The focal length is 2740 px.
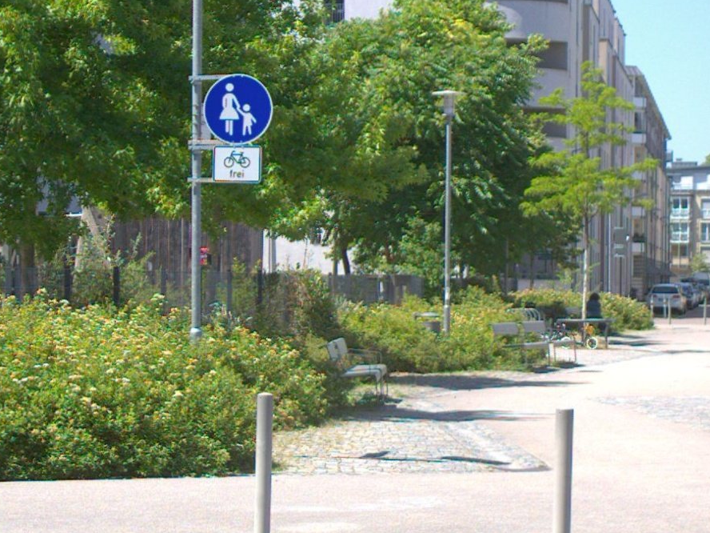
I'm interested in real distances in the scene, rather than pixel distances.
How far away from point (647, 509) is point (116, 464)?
4.58 meters

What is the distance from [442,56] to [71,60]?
121 feet

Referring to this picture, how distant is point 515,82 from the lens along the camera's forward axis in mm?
66339

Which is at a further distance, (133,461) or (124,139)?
(124,139)

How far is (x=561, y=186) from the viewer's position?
2402 inches

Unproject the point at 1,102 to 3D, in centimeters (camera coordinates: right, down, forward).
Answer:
(-390, -180, 3017)

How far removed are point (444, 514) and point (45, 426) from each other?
4.42 meters

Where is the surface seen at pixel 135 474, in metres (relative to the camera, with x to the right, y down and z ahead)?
(-1.66, 1.56, 20.71)

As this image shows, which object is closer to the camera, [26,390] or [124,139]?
[26,390]

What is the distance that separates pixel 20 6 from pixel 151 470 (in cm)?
970

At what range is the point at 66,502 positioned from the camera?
17.2 metres

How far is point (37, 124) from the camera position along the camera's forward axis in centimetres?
2922

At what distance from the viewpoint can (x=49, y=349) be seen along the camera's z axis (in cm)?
2194

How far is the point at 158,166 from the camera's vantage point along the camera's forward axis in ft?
99.2

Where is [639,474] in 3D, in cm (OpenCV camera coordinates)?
(227, 165, 2202)

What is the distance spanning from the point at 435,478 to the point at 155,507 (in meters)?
4.07

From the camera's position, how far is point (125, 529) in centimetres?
1549

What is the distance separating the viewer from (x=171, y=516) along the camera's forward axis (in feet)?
53.9

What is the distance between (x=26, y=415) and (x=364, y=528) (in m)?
5.04

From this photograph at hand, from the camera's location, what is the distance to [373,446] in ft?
82.2
